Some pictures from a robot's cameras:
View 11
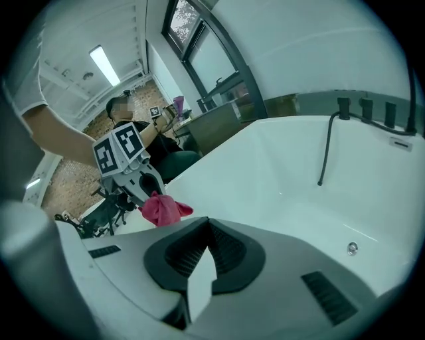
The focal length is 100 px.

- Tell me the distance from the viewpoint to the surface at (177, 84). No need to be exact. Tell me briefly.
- It's about 51 inches away.
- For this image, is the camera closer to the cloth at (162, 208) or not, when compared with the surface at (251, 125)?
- yes
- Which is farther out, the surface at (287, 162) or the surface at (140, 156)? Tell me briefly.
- That would be the surface at (287, 162).
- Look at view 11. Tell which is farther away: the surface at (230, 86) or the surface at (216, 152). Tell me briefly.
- It would be the surface at (230, 86).
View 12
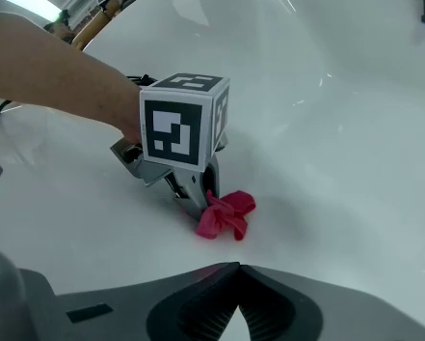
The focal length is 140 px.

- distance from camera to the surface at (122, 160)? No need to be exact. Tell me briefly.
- Close to 8 inches.
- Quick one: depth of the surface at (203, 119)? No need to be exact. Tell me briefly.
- Close to 5 inches.
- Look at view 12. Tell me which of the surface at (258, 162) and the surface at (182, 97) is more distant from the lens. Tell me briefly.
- Probably the surface at (258, 162).
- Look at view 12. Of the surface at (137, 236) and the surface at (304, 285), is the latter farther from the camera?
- no
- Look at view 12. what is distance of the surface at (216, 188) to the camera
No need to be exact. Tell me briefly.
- 9 inches, roughly.
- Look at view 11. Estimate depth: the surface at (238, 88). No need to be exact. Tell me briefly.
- The surface at (238, 88) sits about 39 inches away.
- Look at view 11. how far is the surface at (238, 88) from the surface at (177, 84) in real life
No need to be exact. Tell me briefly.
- Around 40 inches.
